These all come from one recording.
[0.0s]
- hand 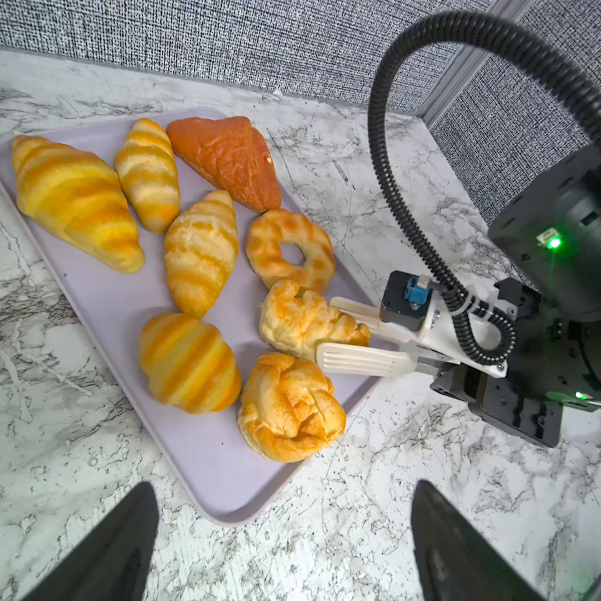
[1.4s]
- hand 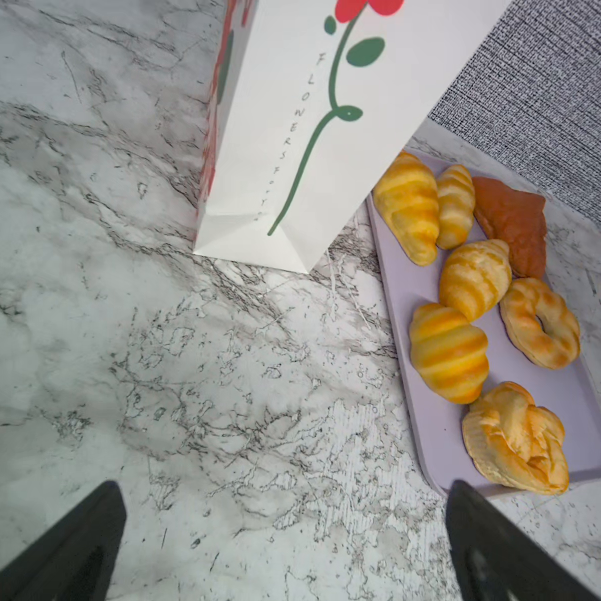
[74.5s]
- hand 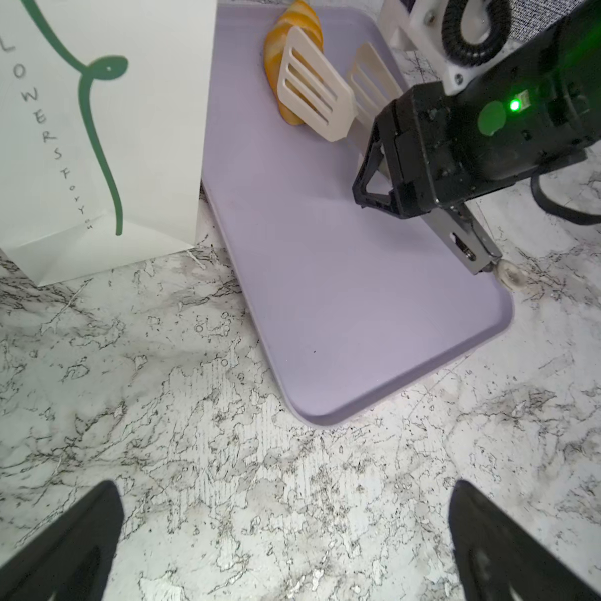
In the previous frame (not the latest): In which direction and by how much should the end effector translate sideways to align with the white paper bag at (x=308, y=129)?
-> 1.8 centimeters right
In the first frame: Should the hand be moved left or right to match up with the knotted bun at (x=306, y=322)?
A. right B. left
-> A
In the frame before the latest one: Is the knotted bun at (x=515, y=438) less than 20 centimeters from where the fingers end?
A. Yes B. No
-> B
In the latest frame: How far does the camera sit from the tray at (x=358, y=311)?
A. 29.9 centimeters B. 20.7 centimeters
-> A
